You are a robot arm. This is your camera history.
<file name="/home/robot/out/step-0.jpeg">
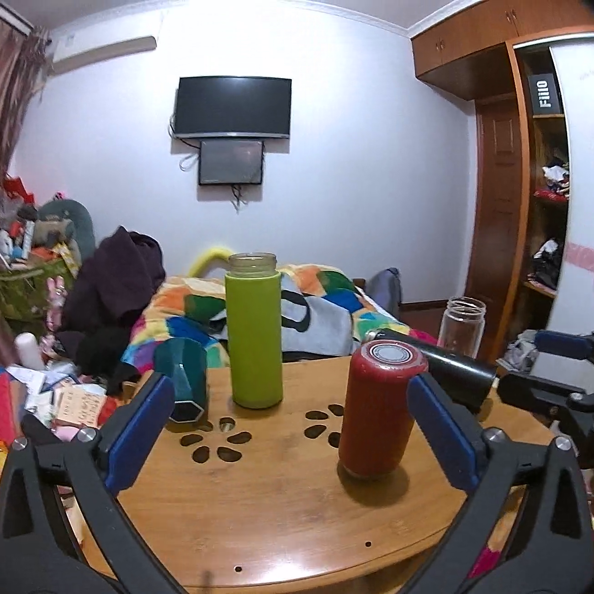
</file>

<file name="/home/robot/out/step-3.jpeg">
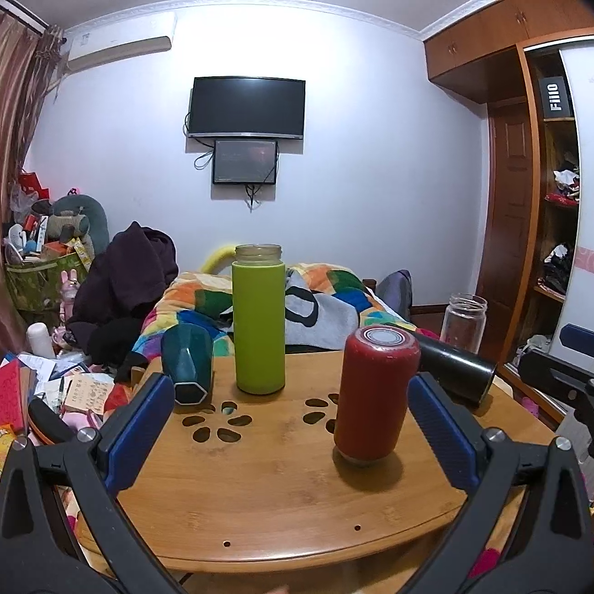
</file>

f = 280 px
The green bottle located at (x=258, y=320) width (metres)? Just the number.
0.061

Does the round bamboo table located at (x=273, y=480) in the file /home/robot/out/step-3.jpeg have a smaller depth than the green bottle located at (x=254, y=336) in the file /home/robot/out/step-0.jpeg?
Yes.

